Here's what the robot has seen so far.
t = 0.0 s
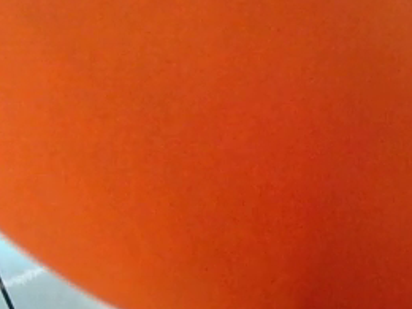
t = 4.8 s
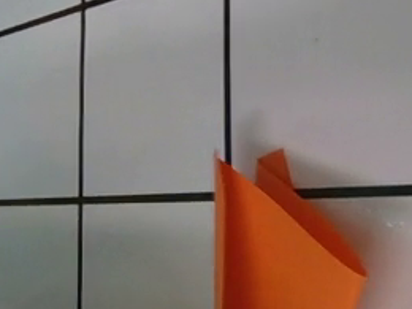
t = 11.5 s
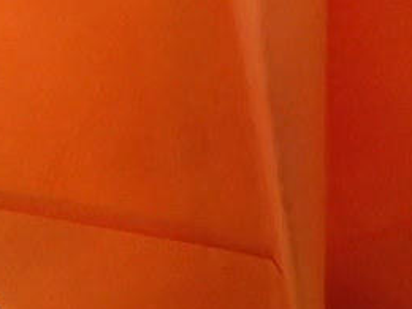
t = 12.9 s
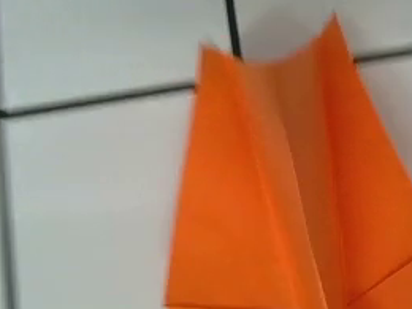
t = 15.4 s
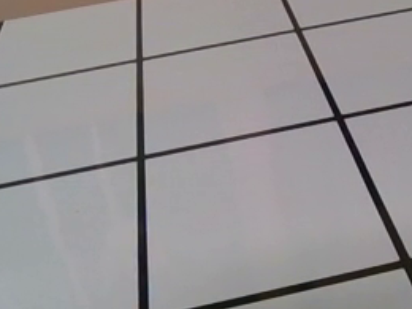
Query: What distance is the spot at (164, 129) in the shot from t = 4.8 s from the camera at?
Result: Somewhere near 11.3 inches.
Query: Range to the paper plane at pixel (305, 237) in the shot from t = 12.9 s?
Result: I'd say 8.9 inches.
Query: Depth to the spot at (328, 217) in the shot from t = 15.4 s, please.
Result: Depth: 10.2 inches.
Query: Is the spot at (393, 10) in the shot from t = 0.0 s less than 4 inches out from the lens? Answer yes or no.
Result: Yes.
